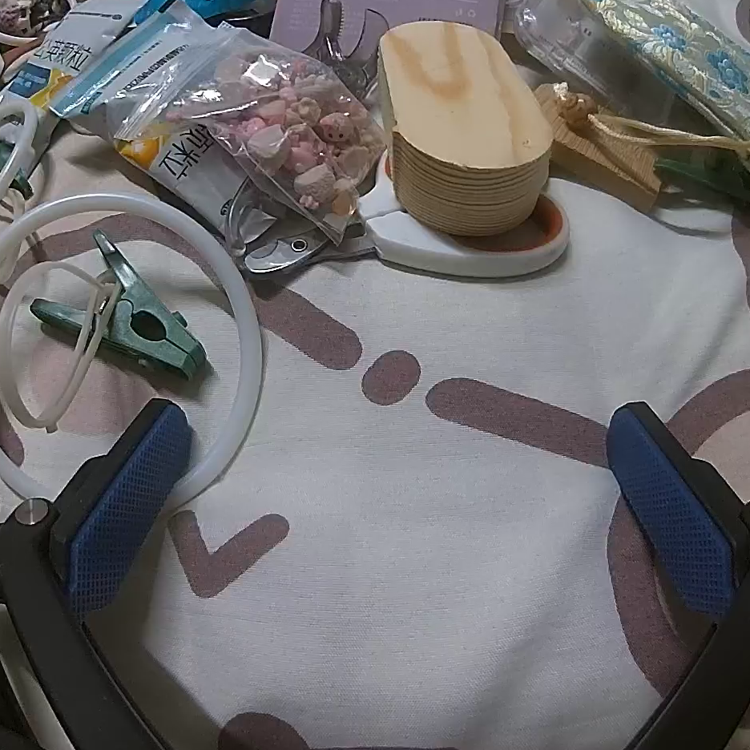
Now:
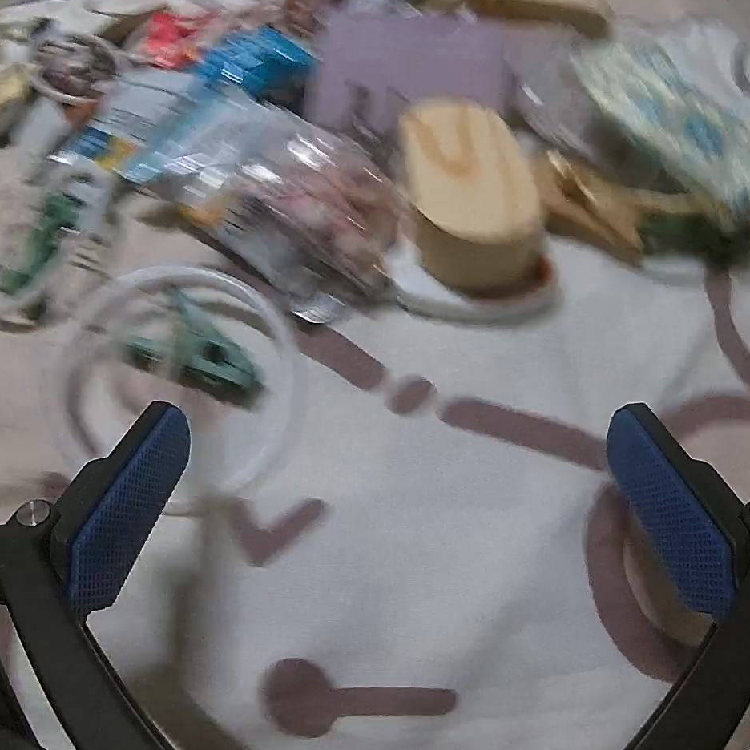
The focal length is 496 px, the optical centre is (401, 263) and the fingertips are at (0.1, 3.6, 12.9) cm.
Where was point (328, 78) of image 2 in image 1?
out of view
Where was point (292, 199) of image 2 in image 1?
[244, 127]
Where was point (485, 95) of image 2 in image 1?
[476, 20]
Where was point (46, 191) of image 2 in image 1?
out of view
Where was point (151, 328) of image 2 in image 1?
[76, 295]
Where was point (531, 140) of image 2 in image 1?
[528, 68]
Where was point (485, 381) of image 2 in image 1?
[481, 356]
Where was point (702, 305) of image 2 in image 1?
[732, 262]
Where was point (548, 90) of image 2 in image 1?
[546, 17]
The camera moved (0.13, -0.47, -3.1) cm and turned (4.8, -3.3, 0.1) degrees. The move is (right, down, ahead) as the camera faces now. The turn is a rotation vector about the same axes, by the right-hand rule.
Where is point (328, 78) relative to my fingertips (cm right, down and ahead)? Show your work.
In image 1: out of view, so can't triangulate
Depth ≈ 22.4 cm
Right of the camera ≈ -3.5 cm
Down from the camera ≈ -8.8 cm
From the fingertips = (right, down, depth) - fingertips = (-3.5, -8.8, 22.4) - (0.1, 3.6, 12.9) = (-3.6, -12.4, 9.5) cm
Between the fingers? no
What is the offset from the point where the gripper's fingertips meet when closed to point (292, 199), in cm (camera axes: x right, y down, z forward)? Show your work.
In image 1: (244, 127)
Lens distortion: too large to triangulate
Depth ≈ 16.4 cm
Right of the camera = (x - centre x) · depth / focal length = (292 - 401) · 16.4 / 496 = -3.6 cm
Down from the camera = (y - centre y) · depth / focal length = (199 - 263) · 16.4 / 496 = -2.1 cm
From the fingertips = (right, down, depth) - fingertips = (-3.6, -2.1, 16.4) - (0.1, 3.6, 12.9) = (-3.7, -5.7, 3.5) cm
Between the fingers? no
